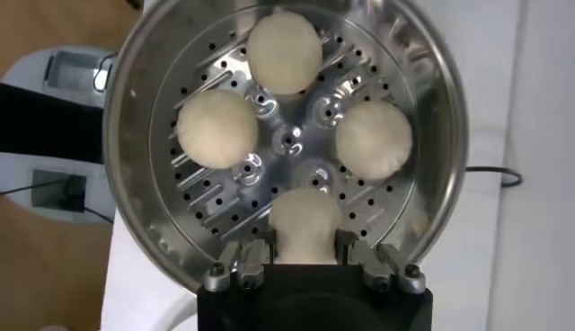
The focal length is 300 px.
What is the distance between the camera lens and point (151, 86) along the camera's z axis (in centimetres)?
28.5

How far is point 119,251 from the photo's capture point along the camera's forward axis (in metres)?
0.437

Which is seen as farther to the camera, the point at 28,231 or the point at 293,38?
the point at 28,231

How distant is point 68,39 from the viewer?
1164 mm

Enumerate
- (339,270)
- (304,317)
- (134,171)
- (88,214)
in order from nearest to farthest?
1. (304,317)
2. (339,270)
3. (134,171)
4. (88,214)

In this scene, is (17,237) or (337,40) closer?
(337,40)

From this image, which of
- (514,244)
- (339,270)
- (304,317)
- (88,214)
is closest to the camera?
(304,317)

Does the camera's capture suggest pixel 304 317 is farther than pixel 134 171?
No

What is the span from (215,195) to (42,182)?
937 mm

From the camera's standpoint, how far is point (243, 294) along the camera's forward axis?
0.140 metres

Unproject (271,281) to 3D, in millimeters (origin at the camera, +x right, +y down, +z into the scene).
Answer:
(-10, 59, 151)

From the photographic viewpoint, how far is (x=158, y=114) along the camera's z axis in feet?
0.974

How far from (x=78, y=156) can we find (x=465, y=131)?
99.3cm

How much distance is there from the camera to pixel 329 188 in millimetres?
306

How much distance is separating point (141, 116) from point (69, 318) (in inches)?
51.58

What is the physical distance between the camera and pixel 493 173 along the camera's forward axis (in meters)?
0.464

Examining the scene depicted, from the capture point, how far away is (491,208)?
18.20 inches

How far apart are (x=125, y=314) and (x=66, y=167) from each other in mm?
698

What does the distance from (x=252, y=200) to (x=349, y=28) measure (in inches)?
8.01

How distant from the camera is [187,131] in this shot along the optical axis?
10.18 inches

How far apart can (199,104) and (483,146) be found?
0.443m

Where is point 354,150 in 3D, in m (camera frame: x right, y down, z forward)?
(0.060, -0.015, 0.279)

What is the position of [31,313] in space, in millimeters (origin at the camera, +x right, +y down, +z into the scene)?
(-1014, 573, 1145)
